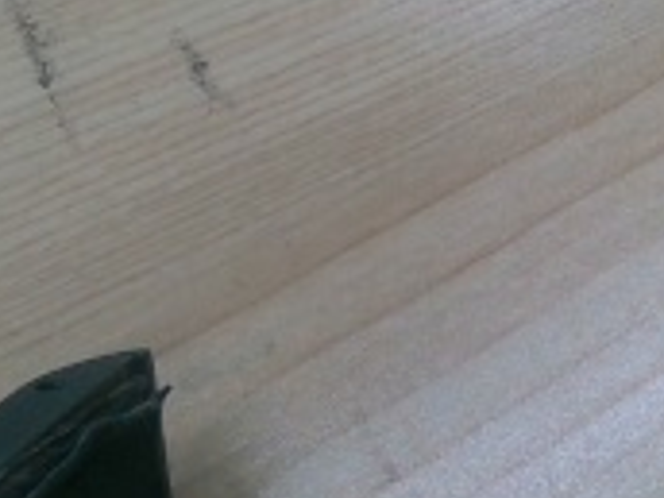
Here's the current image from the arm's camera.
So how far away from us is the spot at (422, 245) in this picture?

Roughly 113mm.

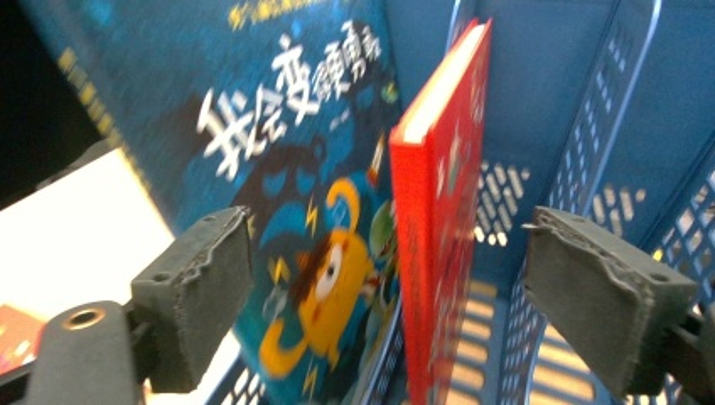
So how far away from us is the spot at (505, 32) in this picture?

Roughly 244mm.

